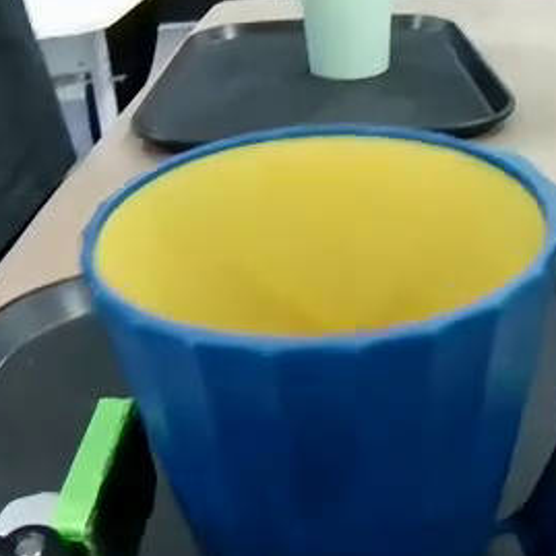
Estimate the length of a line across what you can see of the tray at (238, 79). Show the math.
Actual size: about 26.5 cm
Opposite edges: (152, 89), (492, 73)
Size in pixels = sqrt((492 - 152)^2 + (89 - 73)^2) = 340 px
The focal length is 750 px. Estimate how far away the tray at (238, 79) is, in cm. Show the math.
Distance from the camera = focal length * actual size / size in pixels = 750 * 26.5 / 340 = 58.5 cm
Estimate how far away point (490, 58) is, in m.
0.641
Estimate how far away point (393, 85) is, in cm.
56.8
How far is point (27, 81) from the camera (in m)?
0.456
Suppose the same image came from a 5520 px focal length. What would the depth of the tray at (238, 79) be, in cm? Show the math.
Distance from the camera = focal length * actual size / size in pixels = 5520 * 26.5 / 340 = 430.2 cm
